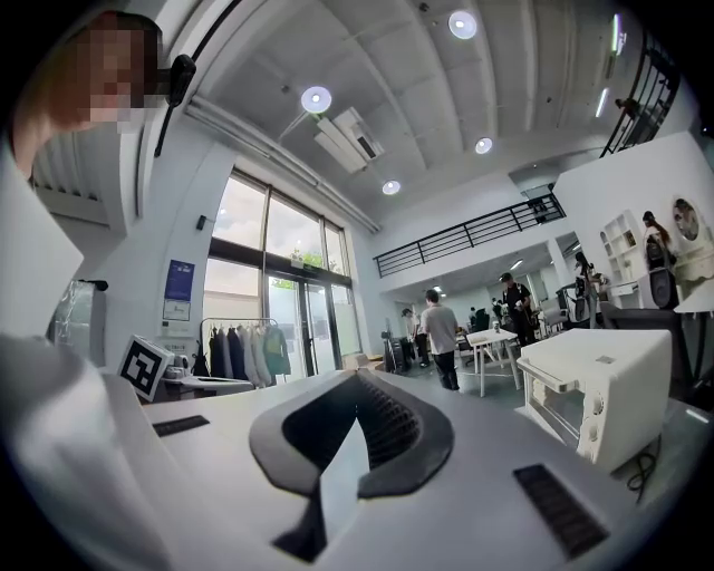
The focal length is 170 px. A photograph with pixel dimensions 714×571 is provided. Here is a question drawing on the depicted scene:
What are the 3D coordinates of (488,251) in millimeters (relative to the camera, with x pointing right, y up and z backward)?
(3191, 909, -3539)

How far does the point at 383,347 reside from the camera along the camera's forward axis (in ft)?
13.84

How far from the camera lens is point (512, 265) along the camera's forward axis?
3.87 meters

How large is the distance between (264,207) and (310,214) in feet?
4.01

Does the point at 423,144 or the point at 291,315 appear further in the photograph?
the point at 423,144

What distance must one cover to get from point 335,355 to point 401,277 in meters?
2.85

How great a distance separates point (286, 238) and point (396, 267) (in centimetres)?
316.3

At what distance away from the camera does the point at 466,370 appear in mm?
2647

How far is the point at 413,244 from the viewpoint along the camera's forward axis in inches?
185.16

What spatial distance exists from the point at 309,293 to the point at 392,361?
2.35 m

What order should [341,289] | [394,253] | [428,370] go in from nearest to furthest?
[428,370]
[341,289]
[394,253]

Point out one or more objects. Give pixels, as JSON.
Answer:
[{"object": "oven", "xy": [590, 400]}]

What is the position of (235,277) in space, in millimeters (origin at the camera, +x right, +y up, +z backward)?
(-1869, 166, -2222)

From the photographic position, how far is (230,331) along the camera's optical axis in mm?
1620

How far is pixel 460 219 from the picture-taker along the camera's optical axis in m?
3.99

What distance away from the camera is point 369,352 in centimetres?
380.1

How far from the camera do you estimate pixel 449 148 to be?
3631mm

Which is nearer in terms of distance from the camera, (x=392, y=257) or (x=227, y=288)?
(x=227, y=288)
